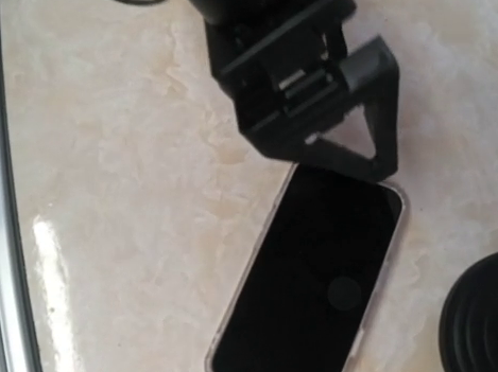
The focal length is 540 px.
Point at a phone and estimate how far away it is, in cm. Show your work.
Pixel: (287, 339)
Endpoints: (251, 262), (364, 313)
Span in the image = √((364 − 251)² + (313 − 262)²) = 124 px
Physical span ≈ 7.3 cm
Depth = focal length × physical span / span in the image = 540 × 7.3 / 124 = 31.8 cm
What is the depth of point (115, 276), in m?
0.32
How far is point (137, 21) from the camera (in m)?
0.38
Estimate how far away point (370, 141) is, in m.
0.35
